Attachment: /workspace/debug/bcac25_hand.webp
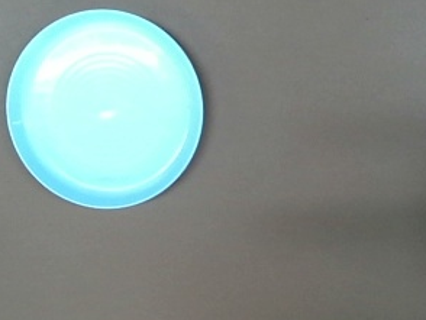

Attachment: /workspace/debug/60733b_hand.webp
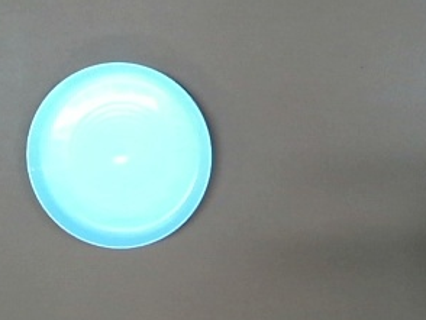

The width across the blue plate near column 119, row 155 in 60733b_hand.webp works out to 187 mm.
